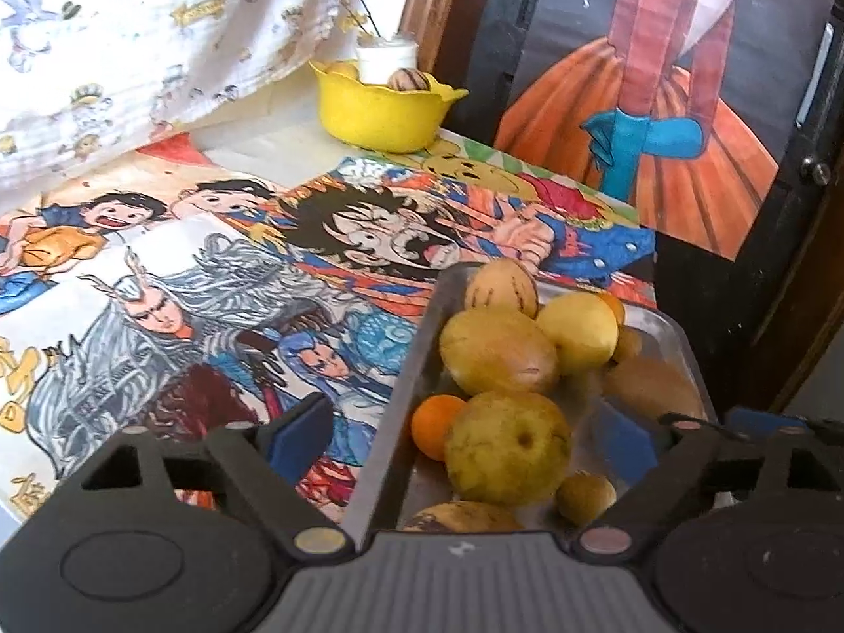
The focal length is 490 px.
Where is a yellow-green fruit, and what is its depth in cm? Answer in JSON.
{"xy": [508, 447], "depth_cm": 16.7}
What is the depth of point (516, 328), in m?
0.258
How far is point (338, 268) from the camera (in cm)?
35.2
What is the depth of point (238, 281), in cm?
28.3
